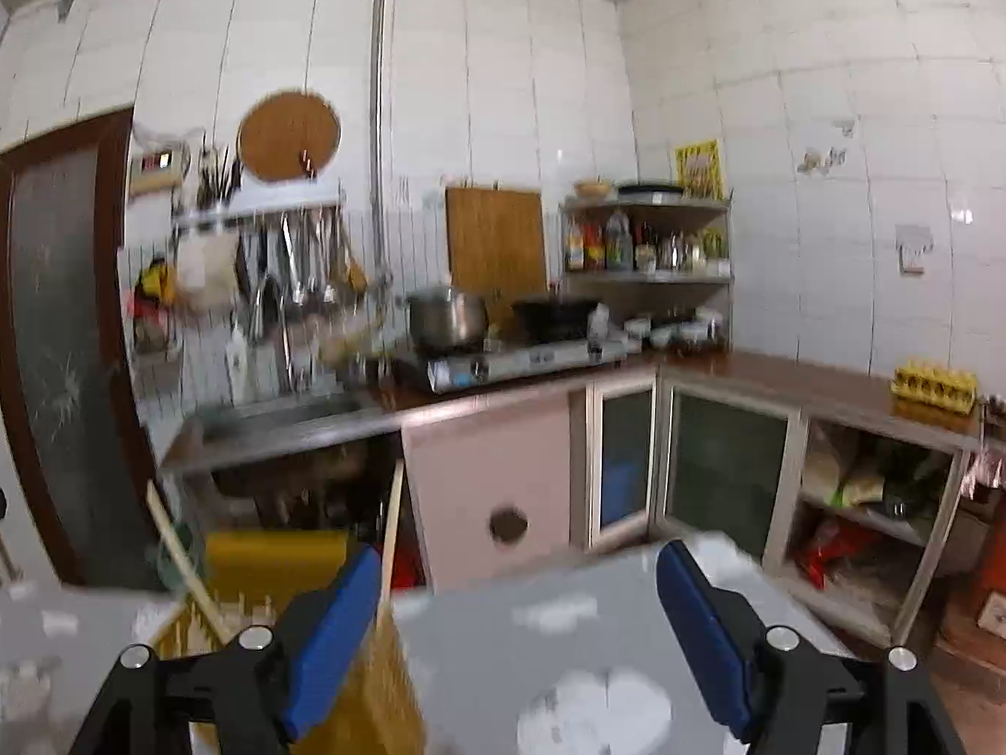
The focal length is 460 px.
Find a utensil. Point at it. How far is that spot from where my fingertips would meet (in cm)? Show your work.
Where the fingertips would meet: pixel (520, 549), depth ~ 12.9 cm
Utensil: pixel (446, 319), depth ~ 127.3 cm
Ahead = object depth - fingertip depth = 127.3 - 12.9 = 114.4 cm
Right of the fingertips ~ -20.0 cm
Down from the fingertips ~ -33.2 cm
Straight-line distance = sqrt(ahead**2 + right**2 + down**2) = sqrt(114.4**2 + (-20.0)**2 + (-33.2)**2) = 120.8 cm
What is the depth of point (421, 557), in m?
1.234
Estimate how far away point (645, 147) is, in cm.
193.1
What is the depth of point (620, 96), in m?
1.865
